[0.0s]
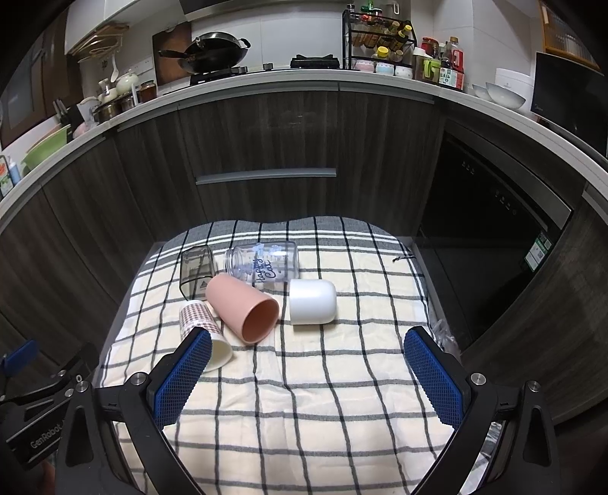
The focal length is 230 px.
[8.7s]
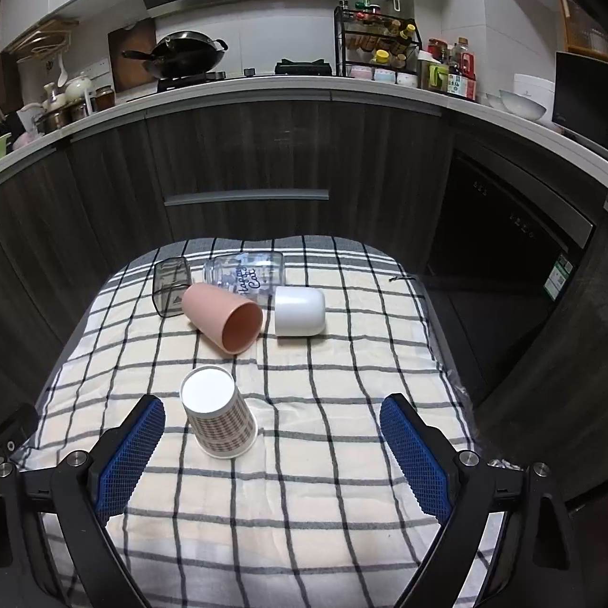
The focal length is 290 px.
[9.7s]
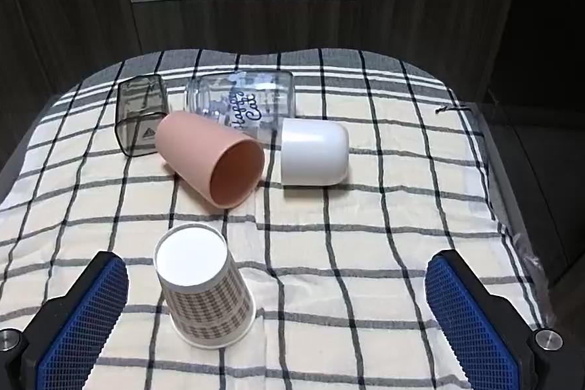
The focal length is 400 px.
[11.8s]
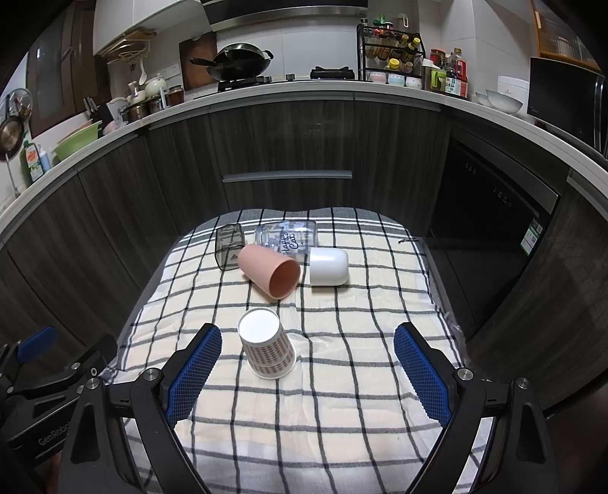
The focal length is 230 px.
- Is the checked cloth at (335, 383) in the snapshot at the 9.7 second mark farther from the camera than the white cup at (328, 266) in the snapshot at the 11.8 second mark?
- No.
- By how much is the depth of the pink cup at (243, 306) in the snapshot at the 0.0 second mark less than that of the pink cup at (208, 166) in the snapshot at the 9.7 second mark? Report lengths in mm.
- 65 mm.
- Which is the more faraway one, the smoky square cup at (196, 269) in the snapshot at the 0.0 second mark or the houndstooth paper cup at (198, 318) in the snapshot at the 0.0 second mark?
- The smoky square cup.
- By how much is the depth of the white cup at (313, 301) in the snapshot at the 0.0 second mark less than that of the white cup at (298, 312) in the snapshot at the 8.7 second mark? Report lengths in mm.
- 54 mm.
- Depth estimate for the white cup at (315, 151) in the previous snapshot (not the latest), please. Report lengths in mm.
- Roughly 382 mm.
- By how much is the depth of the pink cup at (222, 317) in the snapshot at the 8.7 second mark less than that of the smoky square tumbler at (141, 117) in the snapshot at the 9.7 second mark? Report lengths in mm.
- 83 mm.
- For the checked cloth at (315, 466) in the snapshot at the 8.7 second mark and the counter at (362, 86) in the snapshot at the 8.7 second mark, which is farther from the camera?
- The counter.
